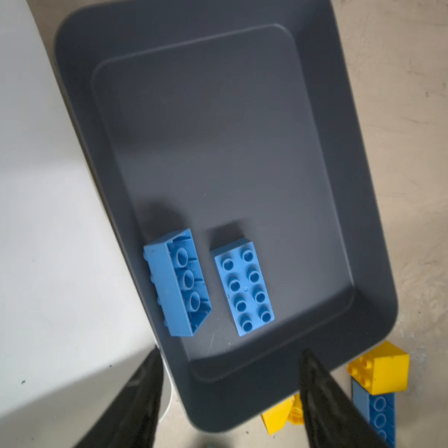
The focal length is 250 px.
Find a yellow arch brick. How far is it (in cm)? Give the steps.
Position in the image: (379, 369)
Opposite edges: (361, 385), (409, 357)
Size in pixels = √((409 - 361)² + (385 - 357)²) = 56 px
Real size ≈ 5.0 cm
Distance from the camera = focal length × real size / size in pixels = 250 × 5.0 / 56 = 22.3 cm
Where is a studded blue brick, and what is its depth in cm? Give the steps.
Position in the image: (170, 252)
Opposite edges: (156, 291), (203, 278)
Size in pixels = √((203 - 156)² + (291 - 278)²) = 49 px
Real size ≈ 3.7 cm
Distance from the camera = focal length × real size / size in pixels = 250 × 3.7 / 49 = 18.9 cm
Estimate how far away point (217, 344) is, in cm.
21.1
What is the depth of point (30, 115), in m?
0.17
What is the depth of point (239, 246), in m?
0.19
